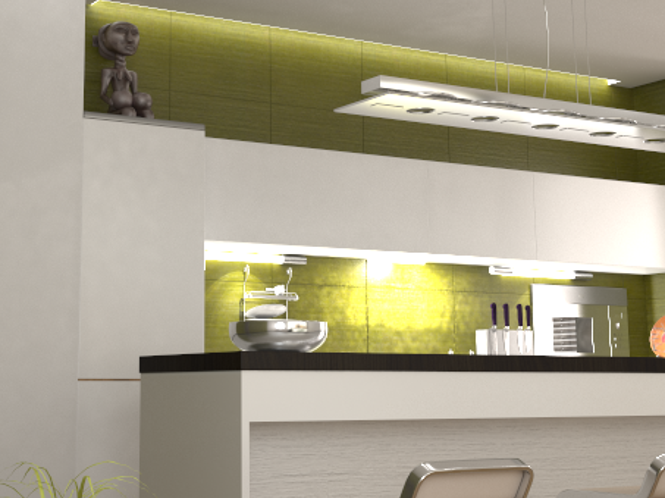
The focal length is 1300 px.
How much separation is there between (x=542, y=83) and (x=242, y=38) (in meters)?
1.84

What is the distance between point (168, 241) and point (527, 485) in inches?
83.7

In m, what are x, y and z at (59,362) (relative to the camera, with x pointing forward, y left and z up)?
(4.80, 1.01, -0.42)

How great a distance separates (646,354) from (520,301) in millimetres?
908

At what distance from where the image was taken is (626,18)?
5918 mm

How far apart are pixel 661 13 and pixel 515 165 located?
1.23 metres

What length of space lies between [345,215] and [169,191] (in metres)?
0.94

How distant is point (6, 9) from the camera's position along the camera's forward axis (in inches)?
189

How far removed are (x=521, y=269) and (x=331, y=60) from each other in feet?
4.83

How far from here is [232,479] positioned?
370 centimetres

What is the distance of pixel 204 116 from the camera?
5.78m

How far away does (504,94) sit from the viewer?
4724mm

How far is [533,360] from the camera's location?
4.29 m

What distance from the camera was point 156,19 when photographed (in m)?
5.69

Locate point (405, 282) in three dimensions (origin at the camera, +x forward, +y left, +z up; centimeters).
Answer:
(632, -35, -16)

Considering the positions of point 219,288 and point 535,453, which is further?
point 219,288

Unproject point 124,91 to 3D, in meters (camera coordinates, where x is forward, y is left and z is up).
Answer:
(5.26, 0.85, 0.64)

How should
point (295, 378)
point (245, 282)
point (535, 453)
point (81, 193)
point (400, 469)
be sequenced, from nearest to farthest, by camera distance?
1. point (295, 378)
2. point (400, 469)
3. point (535, 453)
4. point (81, 193)
5. point (245, 282)

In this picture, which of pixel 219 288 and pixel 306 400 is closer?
pixel 306 400

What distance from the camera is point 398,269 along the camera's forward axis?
6.30 meters

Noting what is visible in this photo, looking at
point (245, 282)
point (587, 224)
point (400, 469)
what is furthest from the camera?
point (587, 224)

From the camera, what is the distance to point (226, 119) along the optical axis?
19.2 ft

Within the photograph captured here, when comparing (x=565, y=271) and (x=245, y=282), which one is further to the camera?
(x=565, y=271)
